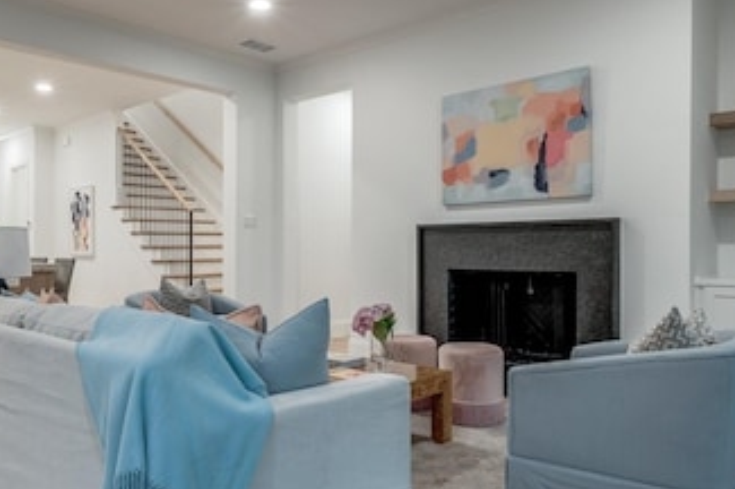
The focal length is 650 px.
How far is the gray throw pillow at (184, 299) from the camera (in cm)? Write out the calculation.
Edges: (156, 293), (211, 302)
Actual span ~ 22.2 cm
Span in pixels = sqrt((211 - 156)**2 + (302 - 293)**2) = 56 px
Depth = focal length * actual span / span in pixels = 650 * 22.2 / 56 = 257.7 cm
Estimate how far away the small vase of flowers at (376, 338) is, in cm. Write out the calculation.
Edges: (376, 303), (376, 365)
Actual span ~ 33.8 cm
Span in pixels = 365 - 303 = 62 px
Depth = focal length * actual span / span in pixels = 650 * 33.8 / 62 = 354.4 cm
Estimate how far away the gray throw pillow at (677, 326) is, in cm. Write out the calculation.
Edges: (629, 346), (715, 338)
Actual span ~ 30.6 cm
Span in pixels = sqrt((715 - 629)**2 + (346 - 338)**2) = 86 px
Depth = focal length * actual span / span in pixels = 650 * 30.6 / 86 = 231.3 cm
